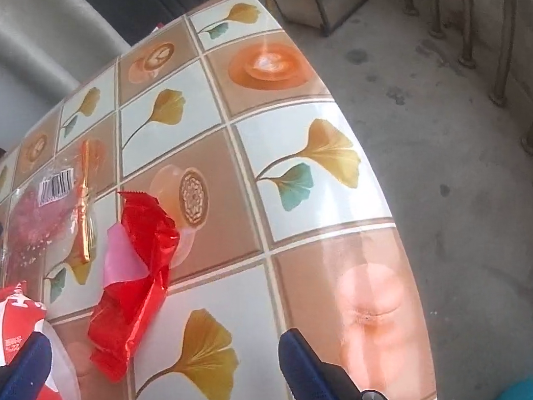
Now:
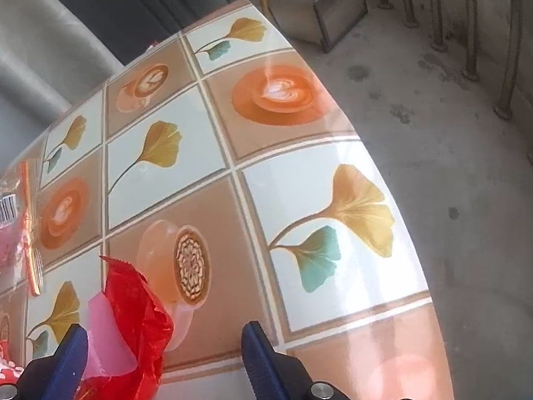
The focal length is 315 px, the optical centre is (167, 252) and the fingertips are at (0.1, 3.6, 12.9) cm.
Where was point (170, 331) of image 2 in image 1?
[176, 244]
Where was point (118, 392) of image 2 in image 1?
[131, 299]
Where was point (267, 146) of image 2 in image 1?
[256, 106]
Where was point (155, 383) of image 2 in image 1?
[163, 294]
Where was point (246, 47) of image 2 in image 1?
[242, 28]
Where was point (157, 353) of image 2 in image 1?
[166, 258]
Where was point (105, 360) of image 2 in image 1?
[121, 273]
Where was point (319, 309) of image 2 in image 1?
[296, 223]
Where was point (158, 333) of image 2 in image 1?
[167, 241]
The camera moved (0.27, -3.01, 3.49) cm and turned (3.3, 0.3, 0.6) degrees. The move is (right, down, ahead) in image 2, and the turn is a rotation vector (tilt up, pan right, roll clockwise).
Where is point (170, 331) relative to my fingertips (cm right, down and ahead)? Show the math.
Match in image 1: (176, 244)
Lens distortion: small
Without the rotation = (176, 244) rotated by (-3.3, -0.3, -0.6) degrees = (174, 262)
Parallax in y = 262 - 331 = -69 px
Pixels from centre = 262 - 252 = 10 px
Depth = (focal length * move down - pixels from centre * move ahead) / parallax = (315 * (-3.01) - 10 * 3.49) / (-69) = (-948.15 - 34.9) / (-69) = -983.05 / (-69) = 14.2 cm
Right of the camera = (x - centre x) * depth / focal length = (170 - 167) * 14.2 / 315 = 0.1 cm
Down from the camera = (y - centre y) * depth / focal length = (331 - 252) * 14.2 / 315 = 3.6 cm
Offset = (right, down, depth) - fingertips = (0.1, 3.6, 14.2) - (0.1, 3.6, 12.9) = (0.0, 0.0, 1.3) cm
Is that point where the fingertips would close? maybe
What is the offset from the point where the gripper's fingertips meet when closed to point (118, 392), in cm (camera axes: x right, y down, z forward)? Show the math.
Match in image 1: (131, 299)
Lens distortion: too large to triangulate
Estimated depth ≈ 13.8 cm
Right of the camera ≈ -2.3 cm
Down from the camera ≈ 6.6 cm
Offset = (right, down, depth) - fingertips = (-2.3, 6.6, 13.8) - (0.1, 3.6, 12.9) = (-2.4, 3.0, 0.9) cm
Is that point where the fingertips would close? no
